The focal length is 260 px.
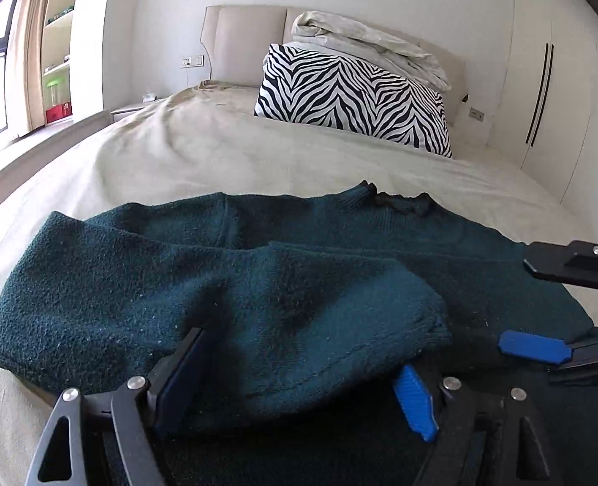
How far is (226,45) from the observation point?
1.216 metres

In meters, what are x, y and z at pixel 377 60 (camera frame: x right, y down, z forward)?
(0.276, -0.641, 0.713)

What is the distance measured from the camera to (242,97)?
0.982m

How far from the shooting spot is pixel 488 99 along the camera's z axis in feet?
5.136

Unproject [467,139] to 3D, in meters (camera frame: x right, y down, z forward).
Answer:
(0.980, -0.618, 1.197)

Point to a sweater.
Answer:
(217, 305)

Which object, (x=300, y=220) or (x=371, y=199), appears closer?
(x=300, y=220)

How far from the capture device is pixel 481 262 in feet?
0.692

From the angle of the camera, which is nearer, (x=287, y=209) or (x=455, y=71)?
(x=287, y=209)

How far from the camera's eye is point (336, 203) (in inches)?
10.05

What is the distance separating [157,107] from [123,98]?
3.897 ft

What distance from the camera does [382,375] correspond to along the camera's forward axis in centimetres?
8.4

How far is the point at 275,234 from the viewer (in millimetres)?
204

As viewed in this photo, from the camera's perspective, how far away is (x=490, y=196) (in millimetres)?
430

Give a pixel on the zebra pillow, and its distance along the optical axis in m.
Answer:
[352,98], 0.621 m

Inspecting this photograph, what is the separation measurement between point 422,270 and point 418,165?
36.5 centimetres

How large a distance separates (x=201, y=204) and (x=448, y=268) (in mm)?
218

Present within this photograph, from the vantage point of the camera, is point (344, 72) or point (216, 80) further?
point (216, 80)

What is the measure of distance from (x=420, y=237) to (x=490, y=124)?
8.108 ft
